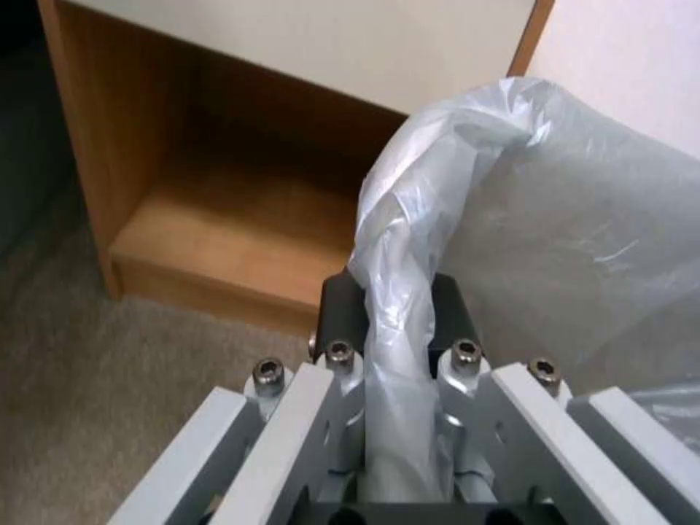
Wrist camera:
The straight-line distance between the surface at <291, 97> and the surface at <16, 360> is 44.3 cm.
From where the picture was taken, the surface at <667, 498> is about 6.4 cm away.
From where the picture was taken, the surface at <291, 97> is about 59.0 cm away.
The surface at <249, 55> is more remote from the camera than the surface at <418, 459> by 19.2 cm.
Between the surface at <446, 337> and the surface at <16, 360>, the one more in the foreground is the surface at <446, 337>.
